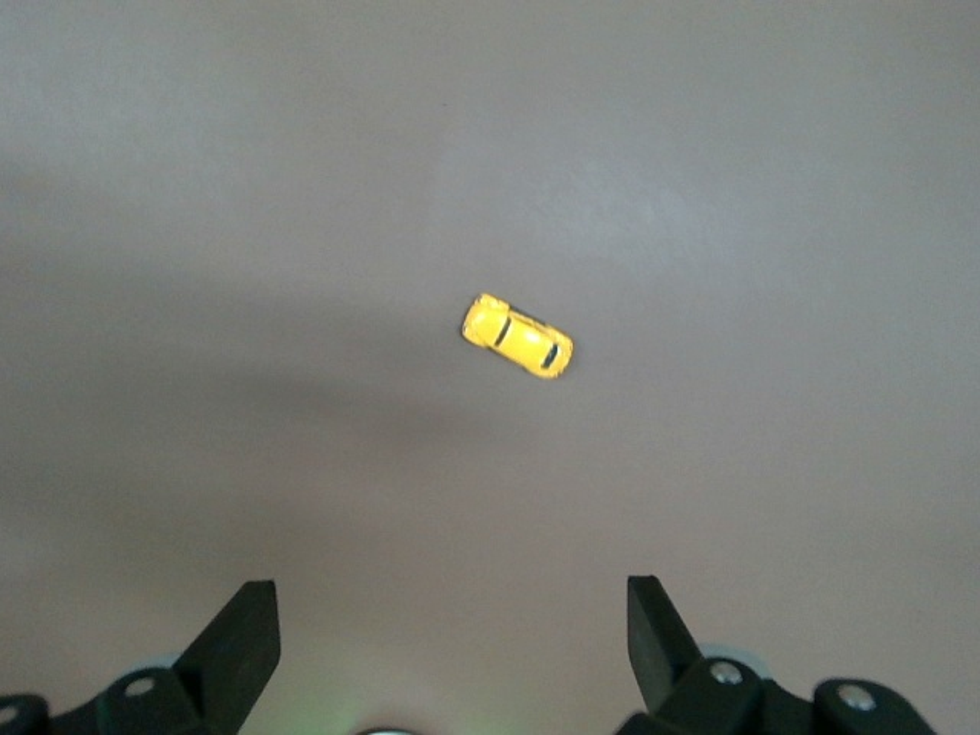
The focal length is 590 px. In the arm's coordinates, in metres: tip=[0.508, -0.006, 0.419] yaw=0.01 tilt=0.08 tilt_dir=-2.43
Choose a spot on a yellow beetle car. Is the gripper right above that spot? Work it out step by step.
Yellow beetle car: pixel (495, 325)
Where the gripper would land: (505, 356)
Gap right in the image ≈ -0.008 m
Gap up in the image ≈ 0.035 m
Image right, in the arm's axes = (cos(yaw), sin(yaw)) = (cos(0.01), sin(0.01)) = (1.000, 0.010)
Image up, in the arm's axes = (-sin(yaw), cos(yaw)) = (-0.010, 1.000)
Move = gap right × image right + gap up × image up = -0.008 × (1.000, 0.010) + 0.035 × (-0.010, 1.000) = (-0.008, 0.035) m
New position = tip + move = (0.508, -0.006) + (-0.008, 0.035) = (0.500, 0.029) m
Distance to move = √((-0.008)² + 0.035²) = 0.036 m
Lined up (within 0.02 m)? 0.036 ≥ 0.02, so no
